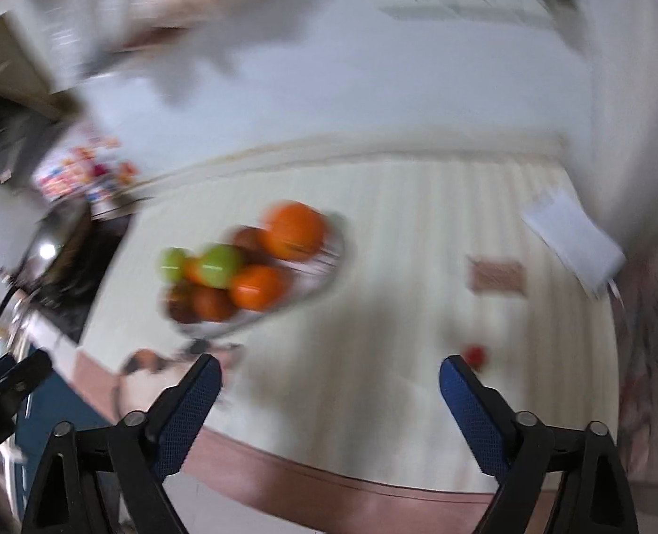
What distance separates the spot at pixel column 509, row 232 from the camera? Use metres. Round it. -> 0.34
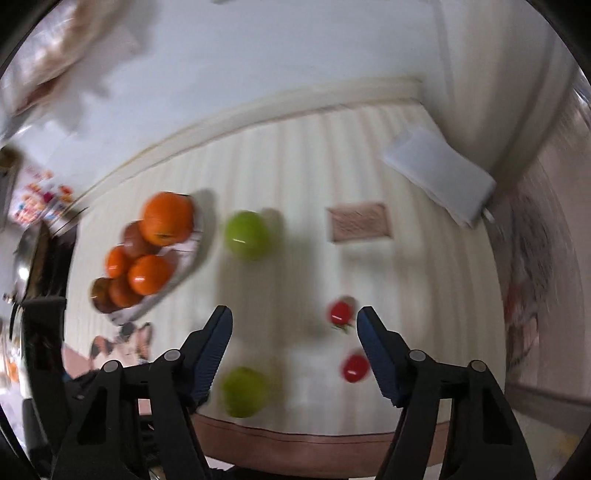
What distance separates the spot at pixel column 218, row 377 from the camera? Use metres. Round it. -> 0.25
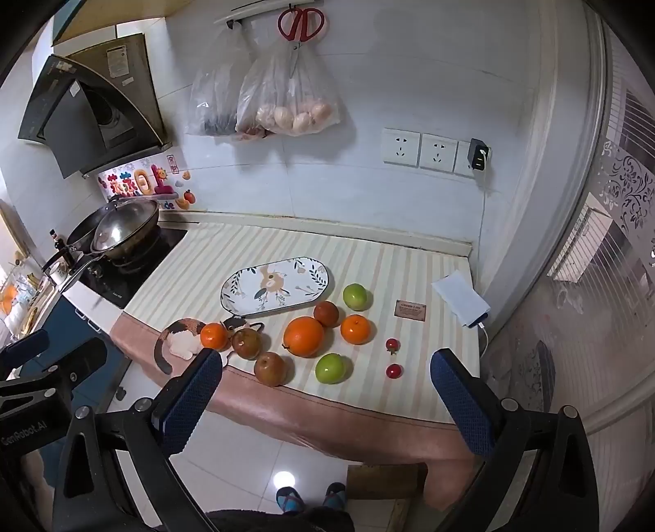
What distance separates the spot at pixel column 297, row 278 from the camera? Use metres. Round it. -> 0.67
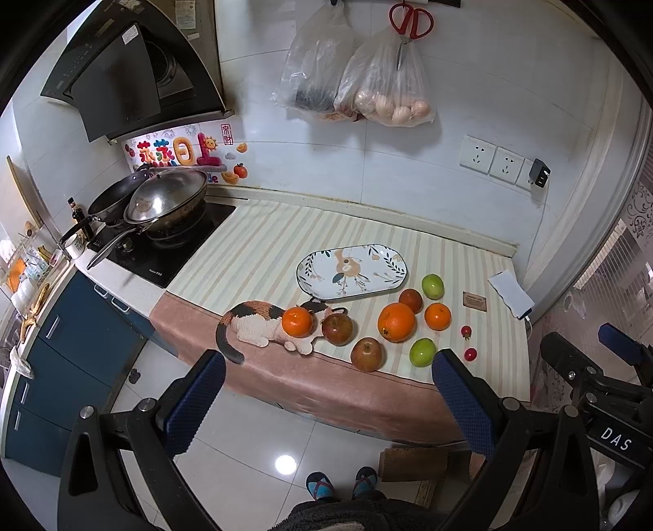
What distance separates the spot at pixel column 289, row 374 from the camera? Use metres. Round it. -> 0.48
